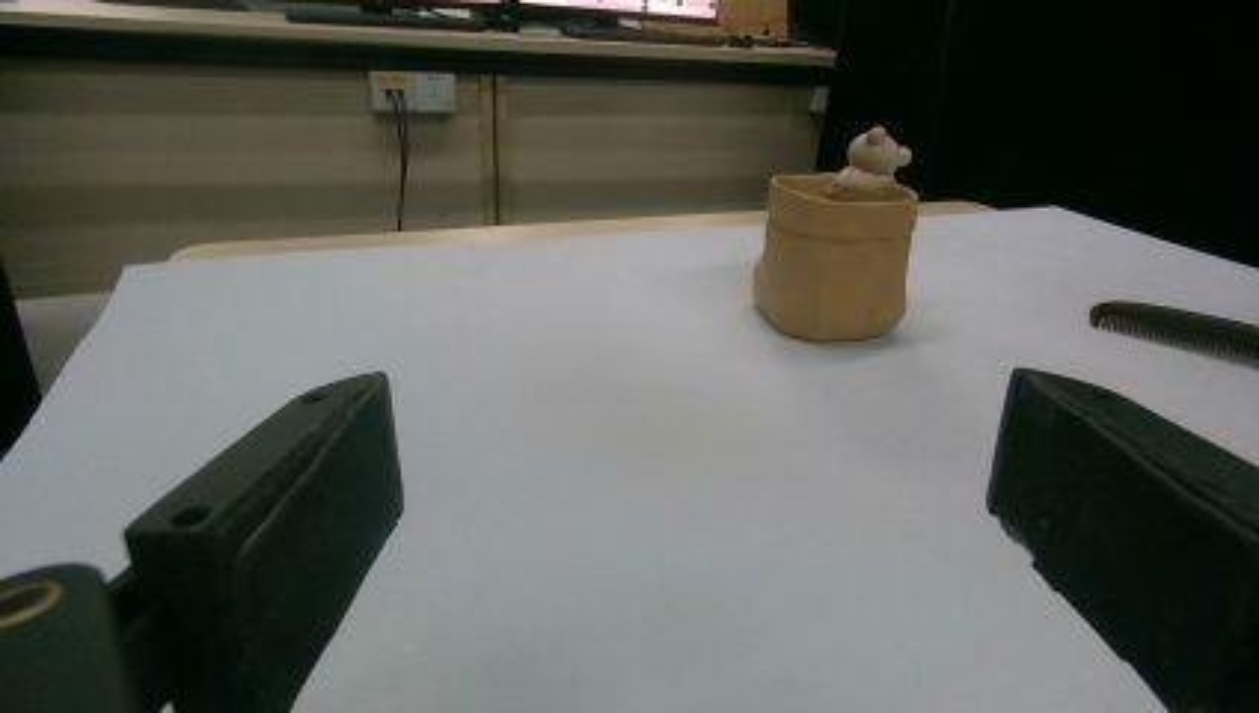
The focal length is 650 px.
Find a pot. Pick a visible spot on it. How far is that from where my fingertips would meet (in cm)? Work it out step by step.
Where the fingertips would meet: pixel (685, 400), depth ~ 11.4 cm
Pot: pixel (835, 256), depth ~ 33.1 cm
Forward = object depth - fingertip depth = 33.1 - 11.4 = 21.7 cm
Right of the fingertips ~ 9.6 cm
Down from the fingertips ~ -5.9 cm
Total distance = sqrt(forward**2 + right**2 + down**2) = sqrt(21.7**2 + 9.6**2 + (-5.9)**2) = 24.5 cm
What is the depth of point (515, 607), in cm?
19.0
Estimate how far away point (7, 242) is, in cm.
121.9
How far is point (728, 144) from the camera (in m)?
1.736
